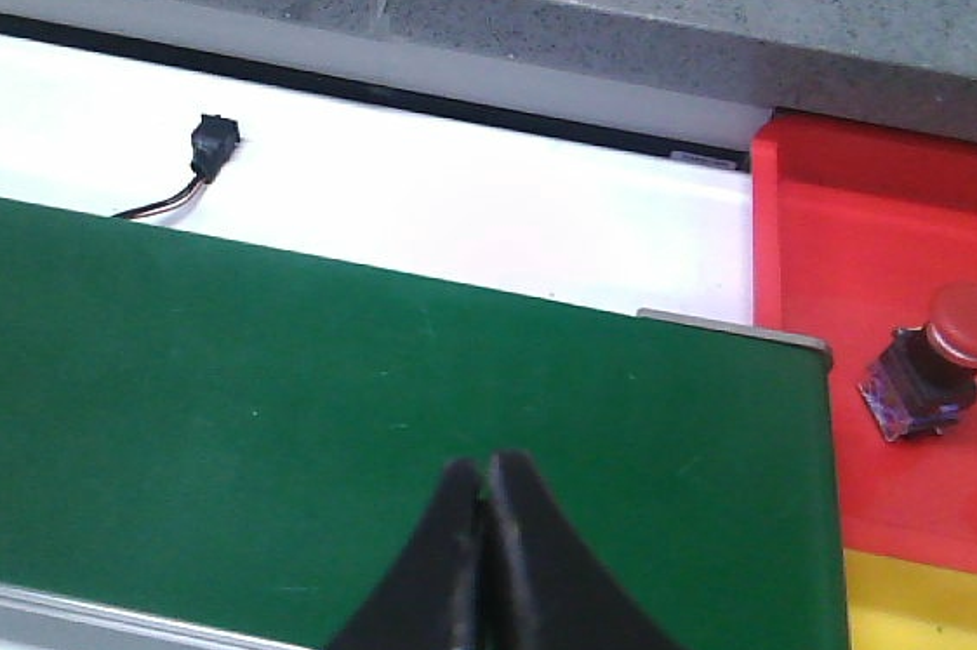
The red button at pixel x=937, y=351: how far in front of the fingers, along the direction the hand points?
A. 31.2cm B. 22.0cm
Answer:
B.
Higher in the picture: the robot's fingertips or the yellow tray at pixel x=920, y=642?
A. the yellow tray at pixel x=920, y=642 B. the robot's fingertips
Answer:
B.
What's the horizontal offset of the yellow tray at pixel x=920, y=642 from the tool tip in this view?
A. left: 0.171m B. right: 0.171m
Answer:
B.
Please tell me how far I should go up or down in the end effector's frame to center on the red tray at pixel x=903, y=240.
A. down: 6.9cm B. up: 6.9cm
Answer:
A.
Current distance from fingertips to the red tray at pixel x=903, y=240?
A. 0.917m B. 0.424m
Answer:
B.
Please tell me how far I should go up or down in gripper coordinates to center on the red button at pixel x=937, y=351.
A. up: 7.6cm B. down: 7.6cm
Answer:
B.
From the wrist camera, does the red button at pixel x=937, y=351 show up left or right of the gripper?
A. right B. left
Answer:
A.
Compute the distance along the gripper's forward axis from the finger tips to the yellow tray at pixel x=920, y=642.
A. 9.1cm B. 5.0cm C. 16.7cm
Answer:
C.
